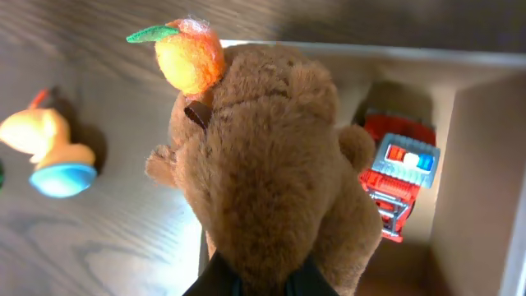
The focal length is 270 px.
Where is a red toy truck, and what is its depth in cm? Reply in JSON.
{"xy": [403, 171], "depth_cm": 17.5}
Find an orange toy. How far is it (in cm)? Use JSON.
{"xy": [189, 49], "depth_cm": 8.2}
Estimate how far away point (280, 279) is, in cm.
6.7
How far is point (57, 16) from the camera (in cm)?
29.4
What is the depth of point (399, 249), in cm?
24.8
